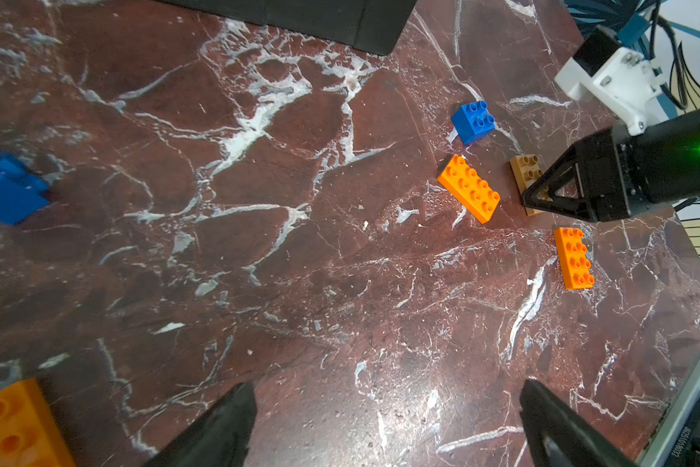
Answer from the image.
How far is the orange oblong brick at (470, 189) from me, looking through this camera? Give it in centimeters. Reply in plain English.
The range from the camera to the orange oblong brick at (470, 189) is 27 centimeters.
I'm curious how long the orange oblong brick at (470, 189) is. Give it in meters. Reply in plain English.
The actual length of the orange oblong brick at (470, 189) is close to 0.06 meters.
